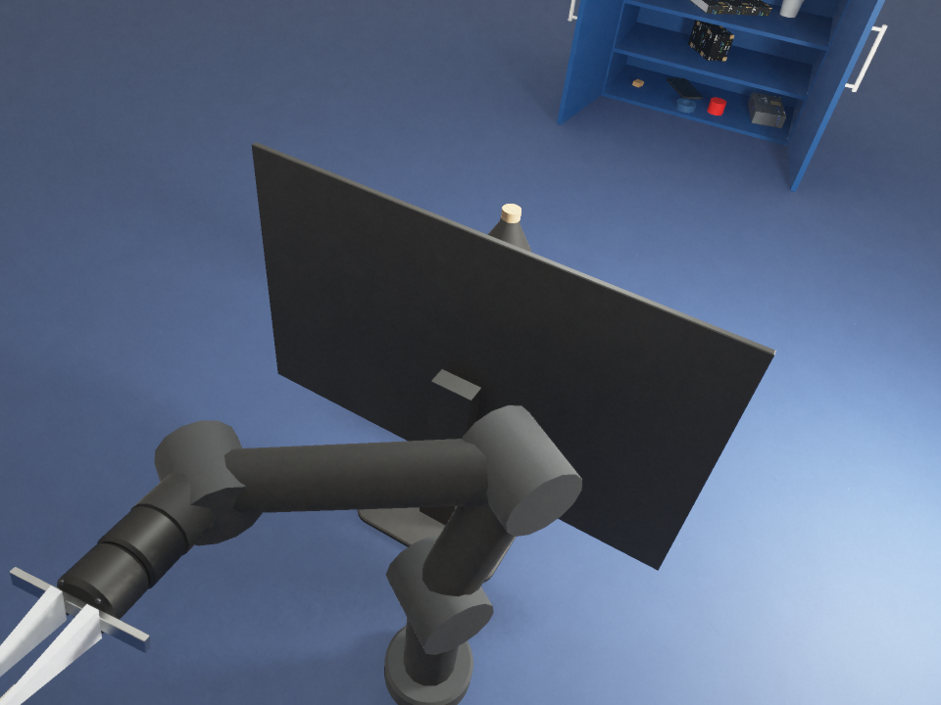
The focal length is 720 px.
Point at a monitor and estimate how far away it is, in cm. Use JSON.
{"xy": [494, 345], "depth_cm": 80.3}
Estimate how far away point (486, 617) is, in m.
0.737
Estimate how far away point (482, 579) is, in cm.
70.3
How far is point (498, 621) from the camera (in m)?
0.937
